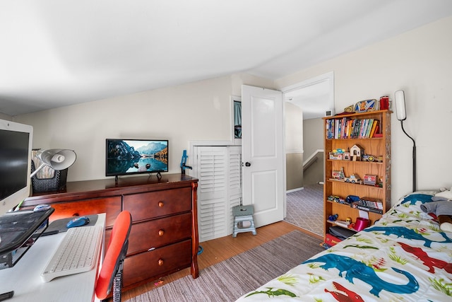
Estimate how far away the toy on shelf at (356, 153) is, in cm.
204.5
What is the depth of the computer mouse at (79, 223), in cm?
108.6
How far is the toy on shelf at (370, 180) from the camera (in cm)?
195.5
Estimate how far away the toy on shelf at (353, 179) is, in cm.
206.8
